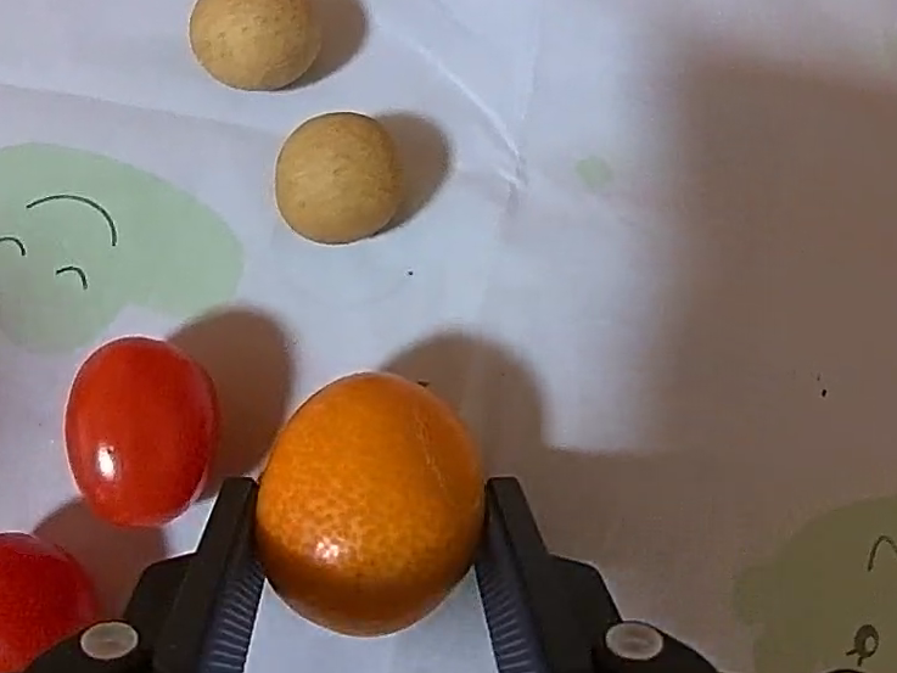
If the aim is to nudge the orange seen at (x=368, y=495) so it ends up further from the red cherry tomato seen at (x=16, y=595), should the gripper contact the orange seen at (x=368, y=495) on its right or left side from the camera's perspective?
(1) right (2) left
(2) left

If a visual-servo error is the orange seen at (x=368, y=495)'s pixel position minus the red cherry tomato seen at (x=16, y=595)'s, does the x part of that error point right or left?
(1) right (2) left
(1) right

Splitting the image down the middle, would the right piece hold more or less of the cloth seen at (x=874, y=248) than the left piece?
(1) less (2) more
(2) more

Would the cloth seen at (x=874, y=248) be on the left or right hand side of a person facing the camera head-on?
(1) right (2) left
(2) left

